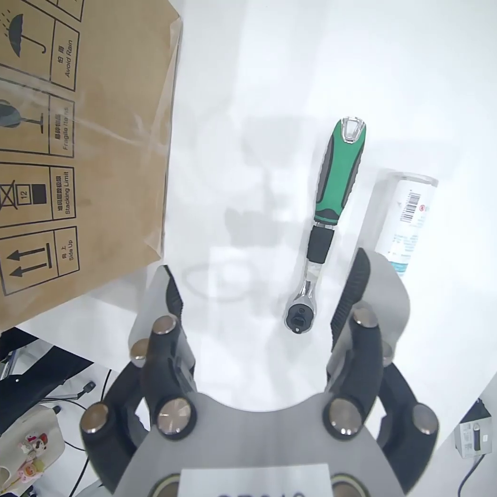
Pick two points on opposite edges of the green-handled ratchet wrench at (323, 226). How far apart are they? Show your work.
Real size ≈ 20.6 cm
Endpoints: (295, 332), (353, 117)
Apparent size = √((353 − 295)² + (332 − 117)²) = 223 px
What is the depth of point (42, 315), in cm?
33.3
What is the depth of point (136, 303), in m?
0.29
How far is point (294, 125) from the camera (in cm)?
20.6
